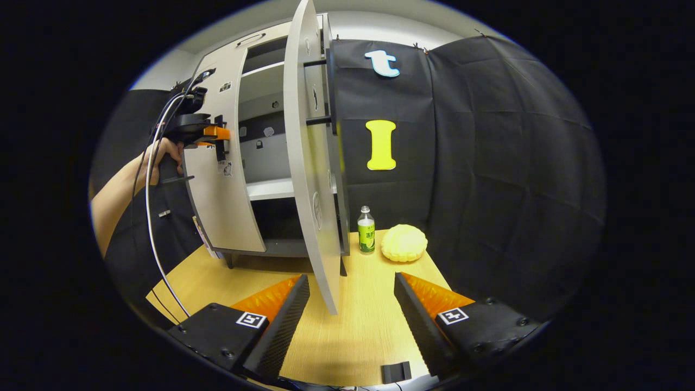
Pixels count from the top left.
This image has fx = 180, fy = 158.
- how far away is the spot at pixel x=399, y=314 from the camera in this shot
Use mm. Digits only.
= 346
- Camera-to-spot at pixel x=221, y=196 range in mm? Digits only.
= 405
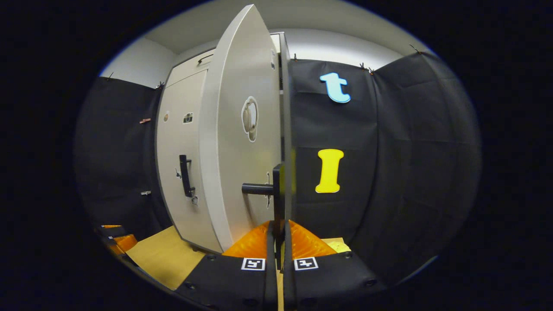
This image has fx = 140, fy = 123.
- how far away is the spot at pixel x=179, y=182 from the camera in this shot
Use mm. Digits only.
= 384
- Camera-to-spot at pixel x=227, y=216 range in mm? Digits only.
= 87
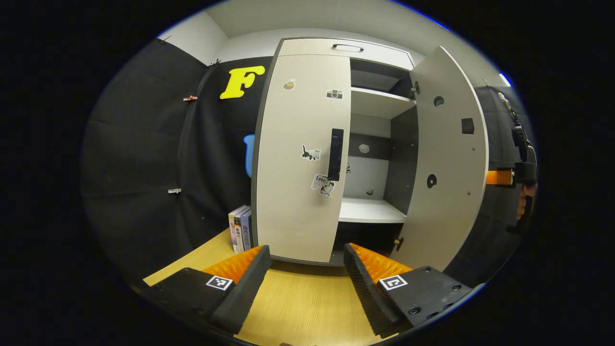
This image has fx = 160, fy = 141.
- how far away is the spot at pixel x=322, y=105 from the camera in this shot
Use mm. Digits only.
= 398
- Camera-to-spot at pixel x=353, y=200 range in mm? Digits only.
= 670
